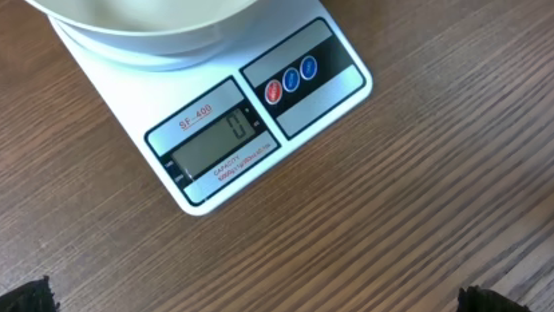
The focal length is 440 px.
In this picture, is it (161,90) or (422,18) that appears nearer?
(161,90)

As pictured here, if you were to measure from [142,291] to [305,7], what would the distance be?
211 mm

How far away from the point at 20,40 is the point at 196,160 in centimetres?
14.7

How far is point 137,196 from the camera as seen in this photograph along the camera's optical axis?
0.914 ft

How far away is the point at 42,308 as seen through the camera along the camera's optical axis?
0.090m

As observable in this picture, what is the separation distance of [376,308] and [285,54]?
0.577 feet

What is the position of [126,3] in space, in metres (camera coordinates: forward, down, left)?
(0.257, -0.092, 0.090)

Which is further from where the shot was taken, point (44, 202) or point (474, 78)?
point (474, 78)

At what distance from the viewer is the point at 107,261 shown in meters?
0.271

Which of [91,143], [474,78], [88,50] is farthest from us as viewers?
[474,78]

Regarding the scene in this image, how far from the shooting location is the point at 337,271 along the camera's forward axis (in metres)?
0.286

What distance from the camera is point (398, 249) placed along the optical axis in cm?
29.3

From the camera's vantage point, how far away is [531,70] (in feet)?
1.062

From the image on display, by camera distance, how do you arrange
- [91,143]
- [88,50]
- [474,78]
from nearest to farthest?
[88,50], [91,143], [474,78]

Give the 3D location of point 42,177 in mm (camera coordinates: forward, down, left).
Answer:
(274, 14, 151)

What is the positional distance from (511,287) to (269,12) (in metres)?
0.246

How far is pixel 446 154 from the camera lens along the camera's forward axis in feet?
1.005

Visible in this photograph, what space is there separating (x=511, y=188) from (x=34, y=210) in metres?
0.322

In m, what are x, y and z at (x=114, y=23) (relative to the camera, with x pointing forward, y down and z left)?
(0.250, -0.077, 0.095)

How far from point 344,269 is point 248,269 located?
63 mm

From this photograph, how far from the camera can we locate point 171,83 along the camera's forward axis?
0.882 feet

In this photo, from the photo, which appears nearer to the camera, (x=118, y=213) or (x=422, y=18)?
(x=118, y=213)

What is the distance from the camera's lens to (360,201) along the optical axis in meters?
0.295
